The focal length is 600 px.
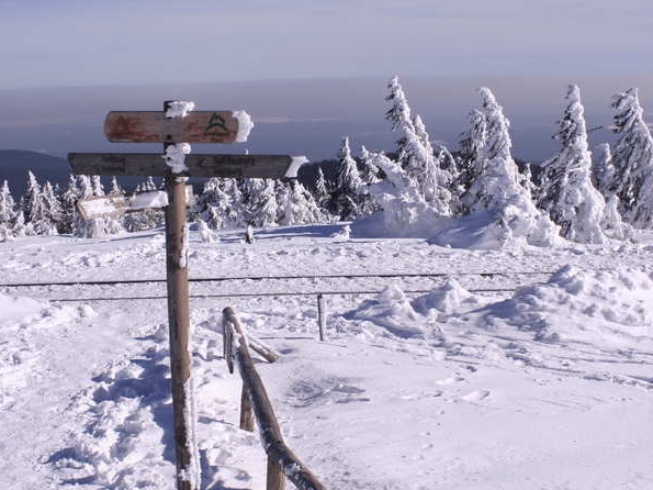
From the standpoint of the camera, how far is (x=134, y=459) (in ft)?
21.0

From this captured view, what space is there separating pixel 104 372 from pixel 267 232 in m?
21.0

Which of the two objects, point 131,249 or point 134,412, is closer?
point 134,412

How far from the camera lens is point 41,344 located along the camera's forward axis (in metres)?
11.0

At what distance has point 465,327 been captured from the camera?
1159cm

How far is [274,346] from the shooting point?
34.9ft

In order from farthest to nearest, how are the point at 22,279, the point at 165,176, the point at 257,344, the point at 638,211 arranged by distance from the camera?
the point at 638,211 > the point at 22,279 > the point at 257,344 > the point at 165,176

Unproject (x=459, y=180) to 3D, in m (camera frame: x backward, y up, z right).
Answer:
(-44.11, 4.83, 9.99)

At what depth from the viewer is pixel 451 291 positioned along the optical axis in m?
12.9

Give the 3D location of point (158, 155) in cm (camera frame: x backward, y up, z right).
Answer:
(-516, 76, -142)

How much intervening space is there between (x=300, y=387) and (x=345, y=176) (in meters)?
39.4

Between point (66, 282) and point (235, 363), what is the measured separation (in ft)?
35.4

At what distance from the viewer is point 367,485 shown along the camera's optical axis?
5.96 metres

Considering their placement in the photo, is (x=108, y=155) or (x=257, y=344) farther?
(x=257, y=344)

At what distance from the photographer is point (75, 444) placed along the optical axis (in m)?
6.79

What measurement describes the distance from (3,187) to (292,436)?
8586 centimetres

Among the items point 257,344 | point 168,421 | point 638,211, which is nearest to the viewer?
point 168,421

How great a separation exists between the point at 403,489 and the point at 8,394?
5797 millimetres

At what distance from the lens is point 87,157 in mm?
5391

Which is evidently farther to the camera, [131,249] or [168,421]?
[131,249]

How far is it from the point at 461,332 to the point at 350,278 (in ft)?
21.5

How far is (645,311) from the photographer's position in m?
11.2

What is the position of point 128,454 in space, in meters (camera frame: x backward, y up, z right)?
(-6.45, -2.19, -2.06)
